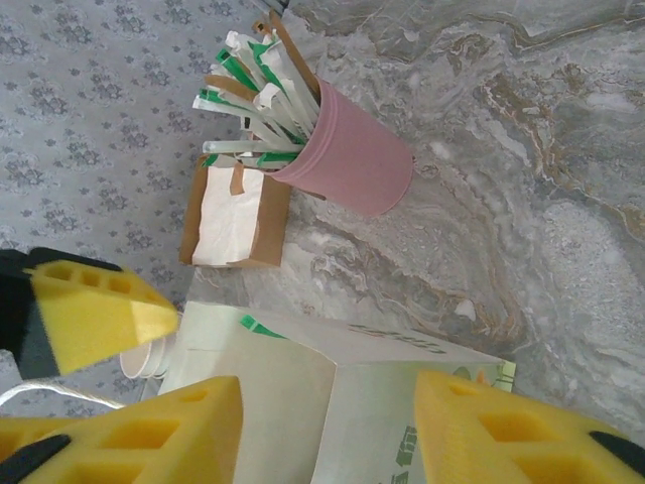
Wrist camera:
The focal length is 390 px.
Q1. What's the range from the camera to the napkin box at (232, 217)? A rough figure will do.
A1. ~0.65 m

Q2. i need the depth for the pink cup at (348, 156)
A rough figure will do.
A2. ~0.39 m

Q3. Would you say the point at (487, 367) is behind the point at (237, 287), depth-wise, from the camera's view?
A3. No

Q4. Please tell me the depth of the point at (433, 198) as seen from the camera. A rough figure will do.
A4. ~0.43 m

